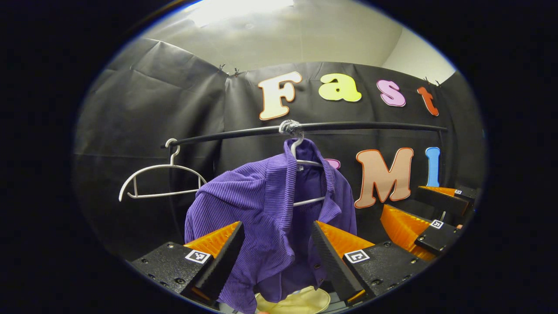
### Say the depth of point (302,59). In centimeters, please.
75.9 centimeters

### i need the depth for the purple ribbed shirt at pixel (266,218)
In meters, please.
0.201 meters

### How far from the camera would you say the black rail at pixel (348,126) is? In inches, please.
10.0 inches

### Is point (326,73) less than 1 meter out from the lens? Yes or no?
Yes

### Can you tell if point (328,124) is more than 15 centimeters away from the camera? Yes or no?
Yes

